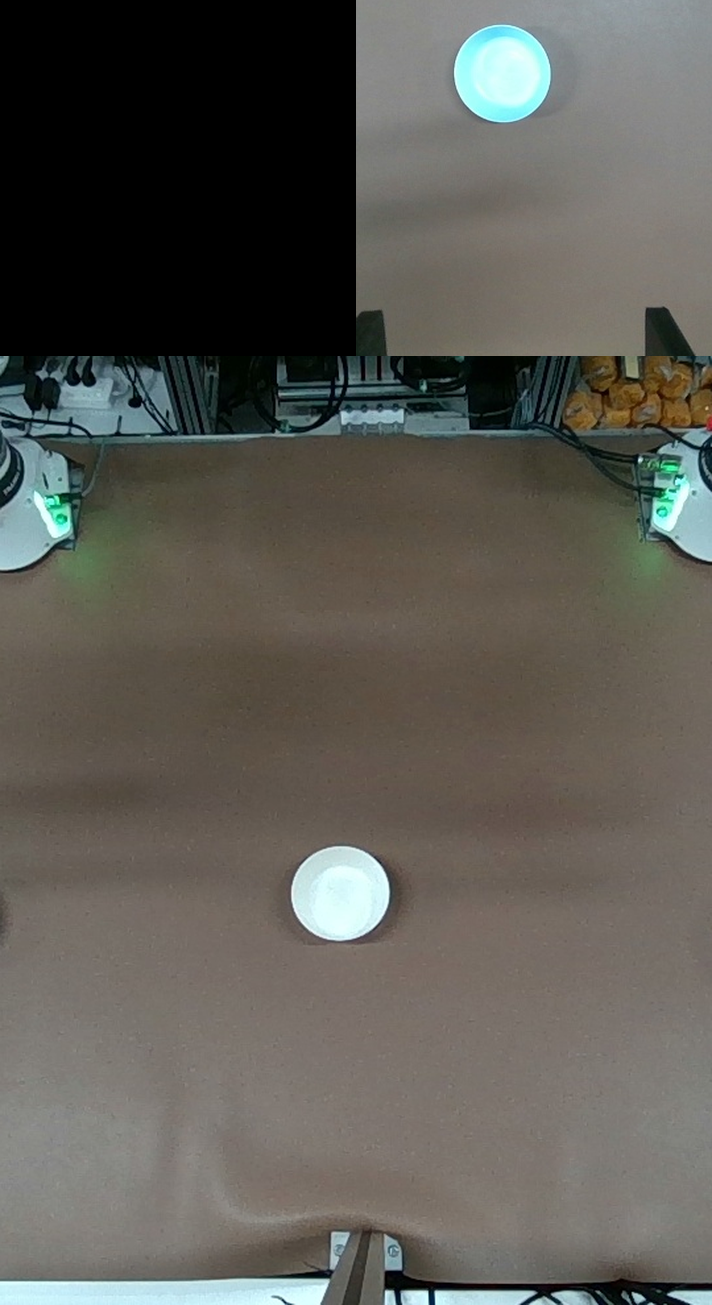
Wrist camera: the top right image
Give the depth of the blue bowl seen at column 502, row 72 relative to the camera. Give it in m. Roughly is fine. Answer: 0.58
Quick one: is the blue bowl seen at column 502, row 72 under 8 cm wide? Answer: No.
